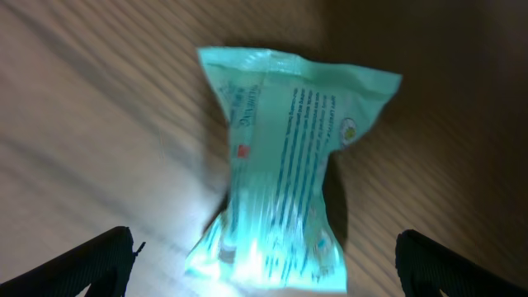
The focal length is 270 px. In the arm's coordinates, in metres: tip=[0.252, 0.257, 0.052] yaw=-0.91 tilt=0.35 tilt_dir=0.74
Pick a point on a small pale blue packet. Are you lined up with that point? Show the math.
Small pale blue packet: pixel (301, 106)
Going straight down, the gripper lands at: (264, 230)
Error right in the picture: about 0.014 m
Error up in the picture: about 0.049 m
Picture right, in the arm's axes = (cos(yaw), sin(yaw)) = (cos(-0.91), sin(-0.91)) = (0.614, -0.790)
Picture up, in the arm's axes = (-sin(yaw), cos(yaw)) = (0.790, 0.614)
Move = error right * picture right + error up * picture up = 0.014 * (0.614, -0.790) + 0.049 * (0.790, 0.614) = (0.047, 0.019) m
Goal = tip + move = (0.252, 0.257) + (0.047, 0.019) = (0.299, 0.276) m
Distance to move = sqrt(0.047^2 + 0.019^2) = 0.051 m
Lined up (within 0.02 m)? 0.051 >= 0.02, so no
